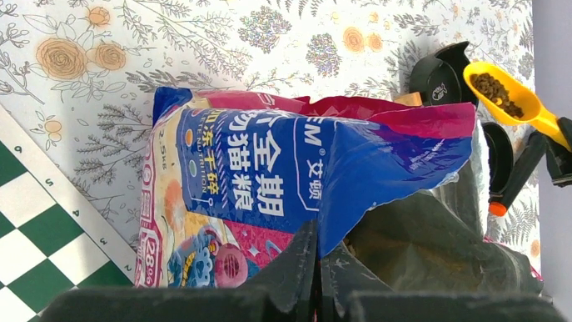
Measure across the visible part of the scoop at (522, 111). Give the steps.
Physical span ≈ 18.9 cm
Edge pixels: (464, 69), (569, 146)
Apparent span = √((569 - 464)² + (146 - 69)²) = 130 px
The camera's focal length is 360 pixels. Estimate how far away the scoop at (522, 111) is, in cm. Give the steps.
Depth = focal length · physical span / apparent span = 360 · 18.9 / 130 = 52.3 cm
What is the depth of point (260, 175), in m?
0.177
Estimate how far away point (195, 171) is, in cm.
22.1
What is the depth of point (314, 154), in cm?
15.3
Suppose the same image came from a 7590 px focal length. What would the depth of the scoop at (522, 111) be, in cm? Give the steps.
Depth = focal length · physical span / apparent span = 7590 · 18.9 / 130 = 1103.5 cm
